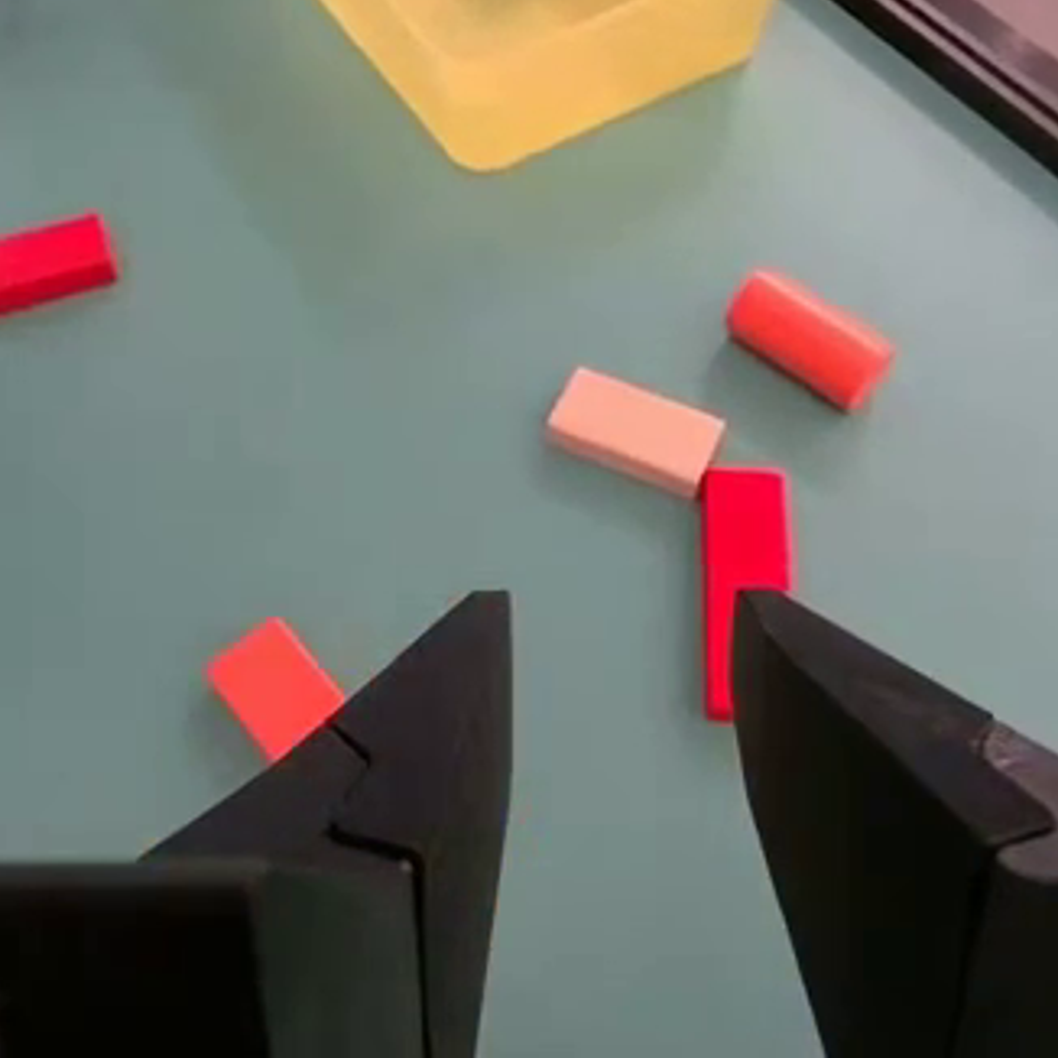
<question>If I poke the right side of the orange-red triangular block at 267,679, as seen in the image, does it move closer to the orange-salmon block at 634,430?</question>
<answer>no</answer>
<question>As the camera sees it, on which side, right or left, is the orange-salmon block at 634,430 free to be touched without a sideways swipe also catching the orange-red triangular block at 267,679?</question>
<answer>right</answer>
